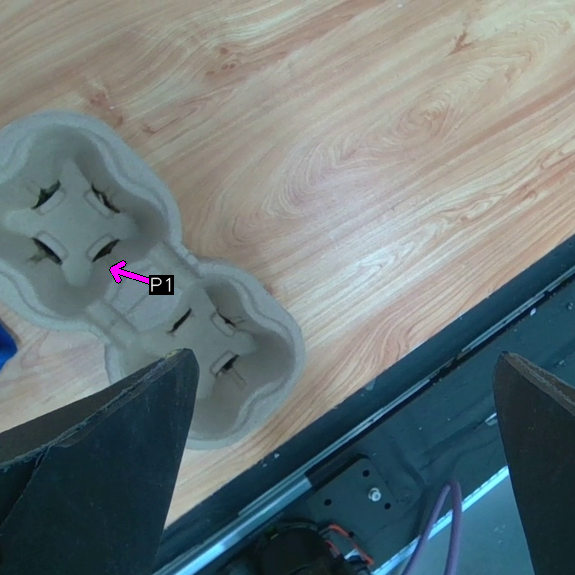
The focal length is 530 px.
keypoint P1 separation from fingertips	0.21 metres
